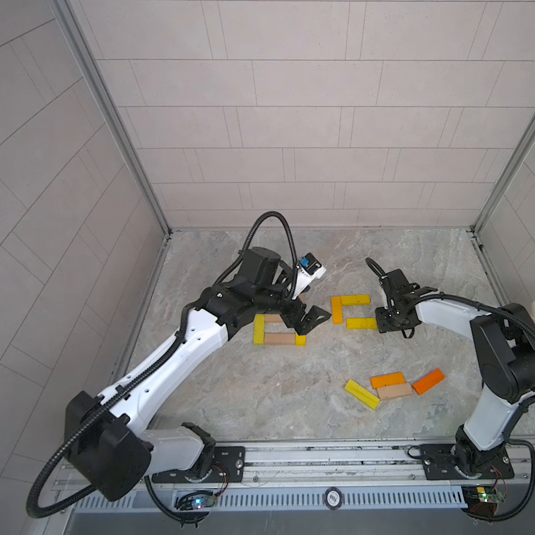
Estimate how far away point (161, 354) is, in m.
0.46
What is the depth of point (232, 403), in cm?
83.6
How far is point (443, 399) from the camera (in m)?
0.84
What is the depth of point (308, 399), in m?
0.84
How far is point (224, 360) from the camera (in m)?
0.91
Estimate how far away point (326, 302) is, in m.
1.03
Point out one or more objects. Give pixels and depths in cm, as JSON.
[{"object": "natural wood block", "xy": [271, 338], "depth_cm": 94.3}]
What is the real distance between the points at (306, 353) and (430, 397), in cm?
33.9
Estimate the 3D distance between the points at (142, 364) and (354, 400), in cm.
56.1
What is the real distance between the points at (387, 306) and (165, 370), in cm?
49.6
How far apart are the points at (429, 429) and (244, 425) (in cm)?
45.3
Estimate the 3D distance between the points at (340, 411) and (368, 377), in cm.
11.6
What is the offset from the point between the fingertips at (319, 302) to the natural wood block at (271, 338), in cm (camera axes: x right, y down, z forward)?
-13.2, 13.3, 20.4
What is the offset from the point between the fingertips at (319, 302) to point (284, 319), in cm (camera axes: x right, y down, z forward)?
-7.4, 2.5, -7.0
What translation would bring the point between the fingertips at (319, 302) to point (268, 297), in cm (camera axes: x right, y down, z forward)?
-10.1, -2.6, -11.6
